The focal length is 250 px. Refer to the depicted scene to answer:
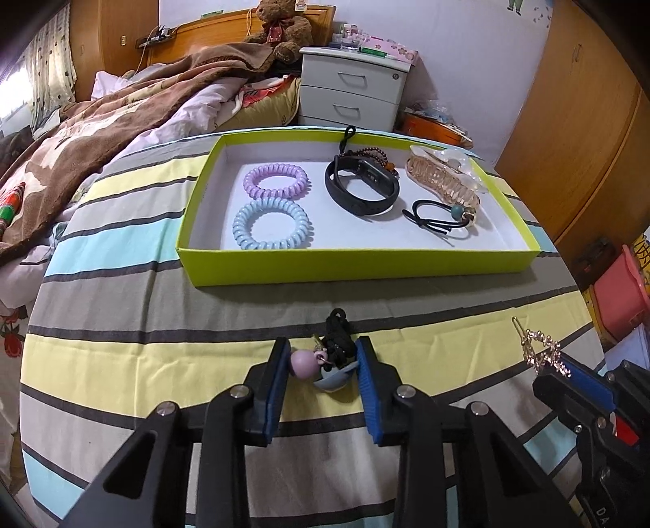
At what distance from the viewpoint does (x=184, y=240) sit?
126 millimetres

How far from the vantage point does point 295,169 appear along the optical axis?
0.21m

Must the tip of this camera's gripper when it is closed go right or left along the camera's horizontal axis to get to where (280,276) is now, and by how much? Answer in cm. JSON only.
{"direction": "left", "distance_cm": 2.3}

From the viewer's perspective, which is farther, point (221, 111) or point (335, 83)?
point (335, 83)

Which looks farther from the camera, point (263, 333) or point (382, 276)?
point (382, 276)

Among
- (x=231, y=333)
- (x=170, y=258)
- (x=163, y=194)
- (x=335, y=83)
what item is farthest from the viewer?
(x=335, y=83)

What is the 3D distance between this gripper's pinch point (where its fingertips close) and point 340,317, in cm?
1.8

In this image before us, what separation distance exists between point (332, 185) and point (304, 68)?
0.88m

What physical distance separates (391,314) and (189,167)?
23.6cm

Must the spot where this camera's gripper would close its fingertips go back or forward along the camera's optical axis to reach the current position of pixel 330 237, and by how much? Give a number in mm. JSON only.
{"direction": "forward", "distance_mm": 42}

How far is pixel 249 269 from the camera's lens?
0.13 m

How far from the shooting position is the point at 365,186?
215mm

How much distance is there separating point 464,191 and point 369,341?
0.571 ft

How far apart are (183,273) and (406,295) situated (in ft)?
0.48

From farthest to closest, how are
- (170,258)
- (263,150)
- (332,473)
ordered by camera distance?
(263,150)
(170,258)
(332,473)

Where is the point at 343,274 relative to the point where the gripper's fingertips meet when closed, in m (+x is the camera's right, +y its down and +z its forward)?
(0.014, -0.038, 0.018)

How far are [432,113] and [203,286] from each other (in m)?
1.31

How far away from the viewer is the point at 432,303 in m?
0.15

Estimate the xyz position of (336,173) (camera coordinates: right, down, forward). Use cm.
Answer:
(1.2, -8.7, 19.1)

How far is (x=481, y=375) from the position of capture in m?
0.13

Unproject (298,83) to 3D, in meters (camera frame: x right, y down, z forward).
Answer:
(-0.092, -0.798, 0.782)

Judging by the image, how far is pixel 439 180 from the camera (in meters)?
0.21

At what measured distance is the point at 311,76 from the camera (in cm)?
71.5

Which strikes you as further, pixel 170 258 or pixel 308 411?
pixel 170 258

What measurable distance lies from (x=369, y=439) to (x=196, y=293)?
12.8 centimetres

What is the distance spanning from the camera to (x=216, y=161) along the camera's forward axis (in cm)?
18.6

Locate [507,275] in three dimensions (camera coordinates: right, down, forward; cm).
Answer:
(16.8, -0.3, 18.0)
